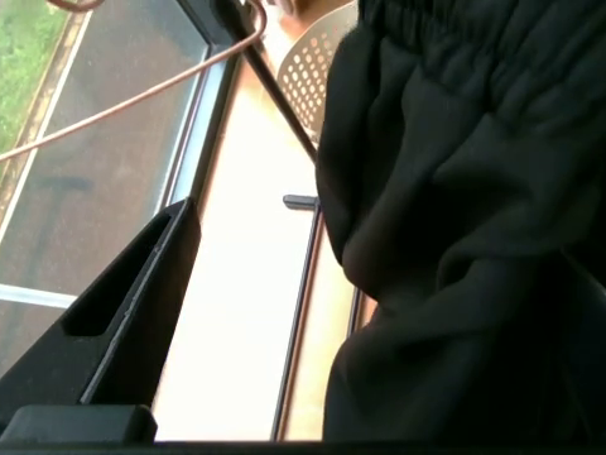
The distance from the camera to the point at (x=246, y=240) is 130 cm.
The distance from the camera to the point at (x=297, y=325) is 119 cm.
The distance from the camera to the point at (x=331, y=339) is 115 cm.
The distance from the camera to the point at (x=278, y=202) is 131 cm.
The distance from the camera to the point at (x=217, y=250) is 131 cm.
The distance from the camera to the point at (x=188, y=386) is 120 cm.
